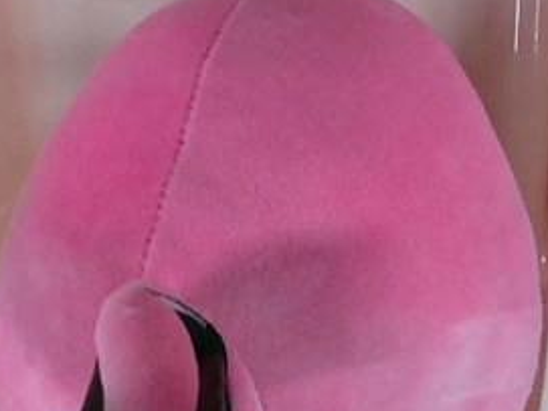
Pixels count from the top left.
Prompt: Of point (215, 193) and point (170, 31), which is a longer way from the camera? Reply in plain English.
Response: Between point (215, 193) and point (170, 31), the more distant from the lens is point (170, 31).

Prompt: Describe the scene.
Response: A large, rounded, soft-looking pink object with a stitched seam fills most of the view. At the lower left, a smaller rounded pink shape with a dark edge sits in front of it. The background at the sides is a blurry beige-brown.

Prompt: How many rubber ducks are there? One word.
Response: Zero

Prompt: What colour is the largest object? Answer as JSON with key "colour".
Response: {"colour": "pink"}

